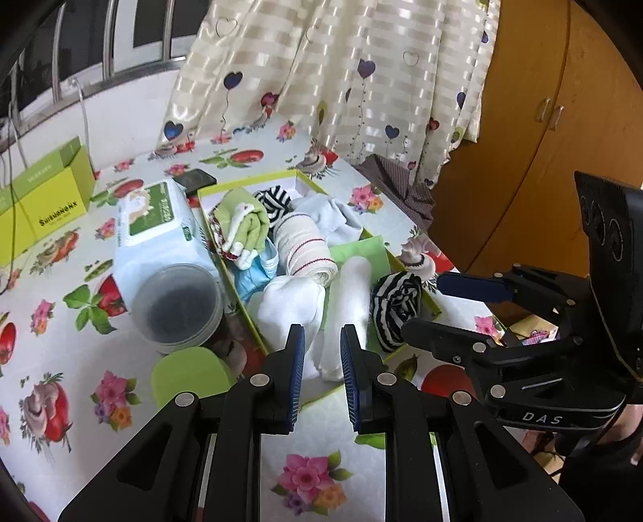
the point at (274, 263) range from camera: 207 mm.
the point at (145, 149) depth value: 418 mm.
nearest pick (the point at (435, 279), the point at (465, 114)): The point at (435, 279).
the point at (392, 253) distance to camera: 305 mm.
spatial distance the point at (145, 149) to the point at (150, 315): 505 mm.
